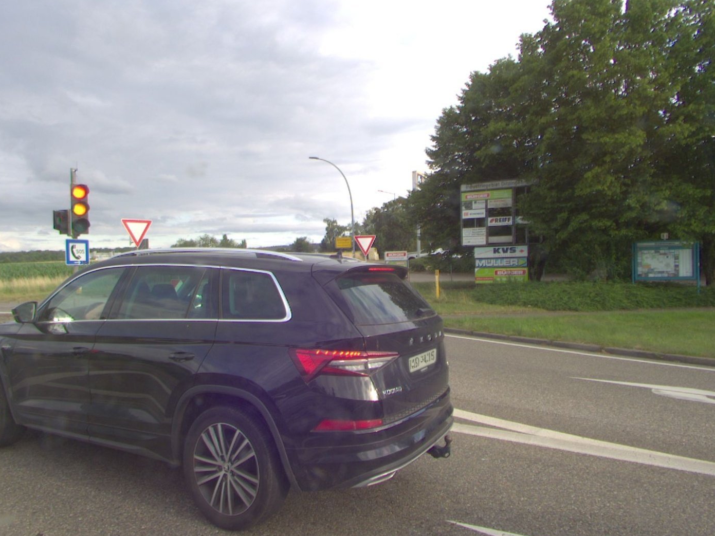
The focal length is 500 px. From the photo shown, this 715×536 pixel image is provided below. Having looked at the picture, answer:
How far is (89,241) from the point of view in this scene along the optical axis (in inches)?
465

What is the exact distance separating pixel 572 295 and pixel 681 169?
24.7 ft

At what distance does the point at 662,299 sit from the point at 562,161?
6.47m

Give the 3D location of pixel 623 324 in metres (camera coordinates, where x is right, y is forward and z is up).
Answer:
(6.94, 13.85, -1.42)

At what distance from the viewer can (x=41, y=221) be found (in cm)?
1815

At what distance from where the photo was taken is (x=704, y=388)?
7066 millimetres

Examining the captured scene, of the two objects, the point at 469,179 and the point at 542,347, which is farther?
the point at 469,179

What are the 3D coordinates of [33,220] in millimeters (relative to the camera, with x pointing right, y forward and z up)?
(-12048, 17885, 1695)

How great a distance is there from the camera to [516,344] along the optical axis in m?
10.9

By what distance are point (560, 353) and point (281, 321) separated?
26.9ft

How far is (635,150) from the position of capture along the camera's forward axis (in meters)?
20.6

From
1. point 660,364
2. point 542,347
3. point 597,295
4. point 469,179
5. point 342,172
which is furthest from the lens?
point 342,172

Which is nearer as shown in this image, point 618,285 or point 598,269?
point 618,285

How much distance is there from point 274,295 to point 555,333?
32.9ft

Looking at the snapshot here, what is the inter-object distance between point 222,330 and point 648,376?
7.10m

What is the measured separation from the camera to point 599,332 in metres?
11.8

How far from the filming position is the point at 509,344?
10908 millimetres

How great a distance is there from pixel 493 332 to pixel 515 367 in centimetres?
360

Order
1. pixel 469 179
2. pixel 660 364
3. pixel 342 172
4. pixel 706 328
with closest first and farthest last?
pixel 660 364 → pixel 706 328 → pixel 469 179 → pixel 342 172

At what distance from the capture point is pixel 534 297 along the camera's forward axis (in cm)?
1928

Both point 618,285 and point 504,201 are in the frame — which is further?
point 504,201

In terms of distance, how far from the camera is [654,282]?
68.5 ft

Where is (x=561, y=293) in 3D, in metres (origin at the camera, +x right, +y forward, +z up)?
(7.38, 19.05, -0.90)
